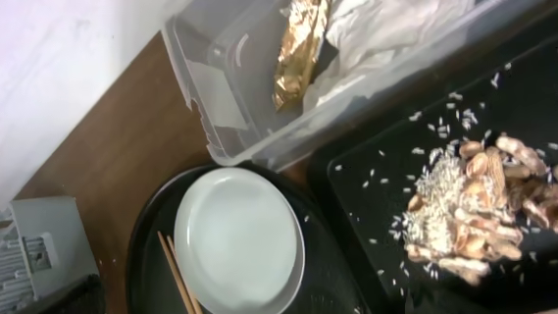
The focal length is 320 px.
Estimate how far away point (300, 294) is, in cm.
35.7
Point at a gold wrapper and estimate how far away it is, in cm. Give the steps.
Pixel: (297, 44)
Opposite edges: (279, 51), (317, 59)
Size in the image = sqrt((317 - 279)^2 + (59 - 51)^2) = 39 px
Real size: about 4.0 cm
Depth = focal length * real size / size in the image = 320 * 4.0 / 39 = 32.8 cm
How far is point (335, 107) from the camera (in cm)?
26.6
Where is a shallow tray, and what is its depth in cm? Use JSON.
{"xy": [375, 177], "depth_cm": 31.7}
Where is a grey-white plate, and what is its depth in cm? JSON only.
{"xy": [237, 240], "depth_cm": 39.9}
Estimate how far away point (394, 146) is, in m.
0.308
